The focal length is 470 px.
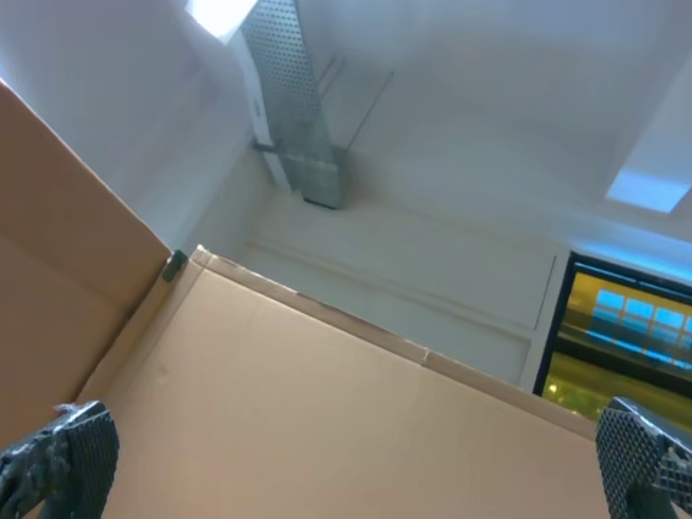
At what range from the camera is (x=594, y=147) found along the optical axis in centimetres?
225.0

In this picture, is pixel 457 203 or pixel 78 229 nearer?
pixel 78 229

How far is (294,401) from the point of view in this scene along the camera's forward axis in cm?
83.7

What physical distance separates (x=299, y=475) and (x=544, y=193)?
2.097m

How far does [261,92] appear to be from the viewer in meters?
2.246

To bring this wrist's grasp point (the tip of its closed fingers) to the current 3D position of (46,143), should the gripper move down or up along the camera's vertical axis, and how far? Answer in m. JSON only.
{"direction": "up", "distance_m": 0.186}

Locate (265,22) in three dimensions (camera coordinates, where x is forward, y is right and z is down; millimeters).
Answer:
(1888, -321, -956)

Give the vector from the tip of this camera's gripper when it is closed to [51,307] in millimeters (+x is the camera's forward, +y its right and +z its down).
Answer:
(612, -442, 38)

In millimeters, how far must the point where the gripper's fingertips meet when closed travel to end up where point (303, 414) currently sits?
772

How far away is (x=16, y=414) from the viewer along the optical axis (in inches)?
27.49

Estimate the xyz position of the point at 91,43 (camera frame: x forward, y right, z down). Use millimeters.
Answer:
(2082, -1121, -952)

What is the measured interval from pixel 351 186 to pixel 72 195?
231.2 centimetres

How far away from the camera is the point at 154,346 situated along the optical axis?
90.2 centimetres

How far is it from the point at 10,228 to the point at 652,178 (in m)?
2.263

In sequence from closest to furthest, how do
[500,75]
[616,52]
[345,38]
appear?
[616,52]
[500,75]
[345,38]

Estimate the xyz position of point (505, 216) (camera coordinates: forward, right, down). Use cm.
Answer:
(263.1, 90.7, -24.2)

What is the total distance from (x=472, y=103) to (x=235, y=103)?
1348mm

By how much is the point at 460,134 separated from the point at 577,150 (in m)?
0.592

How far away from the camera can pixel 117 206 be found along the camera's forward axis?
0.755 meters

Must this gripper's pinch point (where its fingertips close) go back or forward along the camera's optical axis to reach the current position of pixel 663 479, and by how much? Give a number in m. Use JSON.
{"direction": "back", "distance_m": 0.023}

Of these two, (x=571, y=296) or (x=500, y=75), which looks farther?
(x=571, y=296)

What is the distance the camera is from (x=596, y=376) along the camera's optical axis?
247.7 cm

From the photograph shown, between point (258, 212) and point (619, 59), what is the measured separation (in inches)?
80.78

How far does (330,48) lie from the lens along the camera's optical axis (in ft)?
8.098

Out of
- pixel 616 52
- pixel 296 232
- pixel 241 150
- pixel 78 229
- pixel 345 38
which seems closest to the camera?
pixel 78 229

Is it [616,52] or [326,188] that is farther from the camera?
[326,188]

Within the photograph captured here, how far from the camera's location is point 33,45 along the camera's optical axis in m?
1.877
